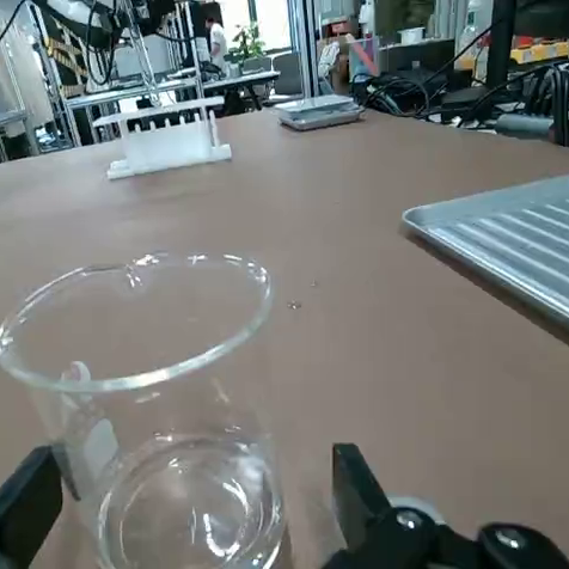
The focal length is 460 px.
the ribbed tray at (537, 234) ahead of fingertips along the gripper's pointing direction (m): 0.199
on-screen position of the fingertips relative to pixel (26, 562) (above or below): above
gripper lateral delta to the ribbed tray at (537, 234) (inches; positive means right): 9.5
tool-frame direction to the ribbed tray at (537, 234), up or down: up
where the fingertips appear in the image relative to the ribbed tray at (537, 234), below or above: below
